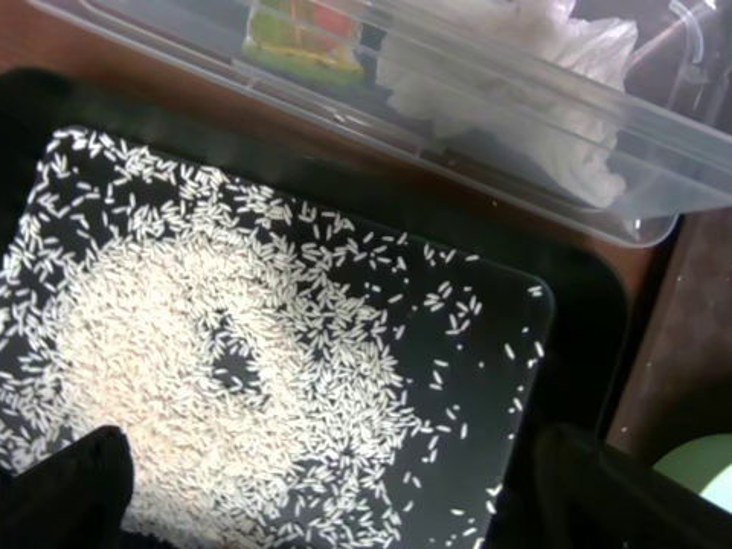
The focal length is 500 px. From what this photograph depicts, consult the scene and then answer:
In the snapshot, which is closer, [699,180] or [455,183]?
[699,180]

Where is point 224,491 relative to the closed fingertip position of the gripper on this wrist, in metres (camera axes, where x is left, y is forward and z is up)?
(0.056, 0.122, -0.064)

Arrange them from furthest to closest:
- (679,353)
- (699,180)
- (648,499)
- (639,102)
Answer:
(679,353) > (699,180) > (639,102) > (648,499)

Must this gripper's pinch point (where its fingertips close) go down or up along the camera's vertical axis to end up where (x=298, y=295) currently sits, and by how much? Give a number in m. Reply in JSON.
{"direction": "up", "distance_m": 0.025}

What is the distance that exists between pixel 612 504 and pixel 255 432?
0.568 ft

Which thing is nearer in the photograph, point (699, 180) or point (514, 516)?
point (699, 180)

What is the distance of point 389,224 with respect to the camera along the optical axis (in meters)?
0.228

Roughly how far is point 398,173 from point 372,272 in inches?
1.87

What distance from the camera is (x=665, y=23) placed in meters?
0.245

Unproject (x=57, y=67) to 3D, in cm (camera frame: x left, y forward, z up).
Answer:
(14.4, 21.9, 9.6)

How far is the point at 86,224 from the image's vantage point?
0.215m

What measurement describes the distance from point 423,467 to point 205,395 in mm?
104

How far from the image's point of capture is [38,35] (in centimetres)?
21.9

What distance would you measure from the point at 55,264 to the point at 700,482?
0.280 metres

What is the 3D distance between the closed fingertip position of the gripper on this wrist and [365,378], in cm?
13.1

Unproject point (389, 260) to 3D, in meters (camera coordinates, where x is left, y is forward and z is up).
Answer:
(-0.010, 0.228, 0.007)

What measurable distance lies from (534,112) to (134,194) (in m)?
0.175

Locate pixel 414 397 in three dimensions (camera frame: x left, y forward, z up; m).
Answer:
(-0.021, 0.227, -0.056)

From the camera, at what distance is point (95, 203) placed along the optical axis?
21.6 centimetres

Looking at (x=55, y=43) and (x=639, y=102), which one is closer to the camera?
(x=639, y=102)

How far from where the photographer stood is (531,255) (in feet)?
0.741

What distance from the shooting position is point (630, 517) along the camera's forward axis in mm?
69

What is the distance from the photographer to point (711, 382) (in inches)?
9.51

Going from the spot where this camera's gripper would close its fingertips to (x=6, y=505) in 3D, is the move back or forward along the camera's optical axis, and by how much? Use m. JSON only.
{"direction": "back", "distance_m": 0.035}

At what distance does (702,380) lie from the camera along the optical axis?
241 mm

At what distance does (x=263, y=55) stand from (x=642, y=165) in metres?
0.158

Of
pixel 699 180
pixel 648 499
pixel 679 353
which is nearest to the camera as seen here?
pixel 648 499
